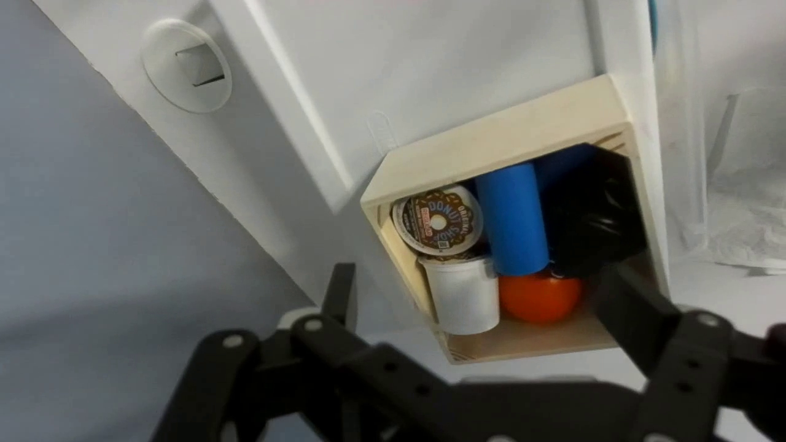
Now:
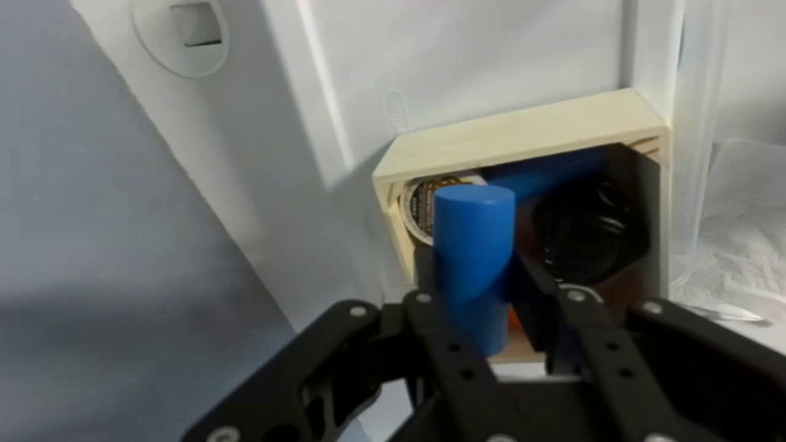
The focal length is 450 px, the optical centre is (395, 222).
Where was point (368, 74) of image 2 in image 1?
[348, 100]
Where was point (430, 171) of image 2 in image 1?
[409, 191]
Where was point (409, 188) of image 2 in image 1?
[398, 205]
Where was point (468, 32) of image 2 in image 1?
[434, 46]
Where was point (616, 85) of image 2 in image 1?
[592, 71]
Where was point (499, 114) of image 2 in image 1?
[479, 118]
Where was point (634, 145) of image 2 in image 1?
[598, 143]
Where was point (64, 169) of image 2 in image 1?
[107, 218]
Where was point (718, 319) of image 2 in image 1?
[762, 276]
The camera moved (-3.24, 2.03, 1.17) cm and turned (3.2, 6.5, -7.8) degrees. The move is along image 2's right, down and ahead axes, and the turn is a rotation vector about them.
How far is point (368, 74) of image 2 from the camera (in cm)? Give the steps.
Match in image 1: (348, 100)
Lens distortion: small
Corrected for the turn = (348, 100) rotated by (-3.2, -6.5, 7.8) degrees = (312, 116)
Disparity in x = 312 - 368 = -56 px
Pixels from centre = 312 - 395 = -83 px
Depth = (focal length * move right - pixels from centre * move ahead) / disparity = (450 * (-3.24) - (-83) * 1.17) / (-56) = (-1458 - (-97.11)) / (-56) = -1360.89 / (-56) = 24.3 cm
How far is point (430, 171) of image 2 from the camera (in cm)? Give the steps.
Match in image 1: (409, 191)
Lens distortion: small
Corrected for the turn = (409, 191) rotated by (-3.2, -6.5, 7.8) degrees = (360, 215)
Disparity in x = 360 - 430 = -70 px
Pixels from centre = 360 - 395 = -35 px
Depth = (focal length * move right - pixels from centre * move ahead) / disparity = (450 * (-3.24) - (-35) * 1.17) / (-70) = (-1458 - (-40.95)) / (-70) = -1417.05 / (-70) = 20.2 cm
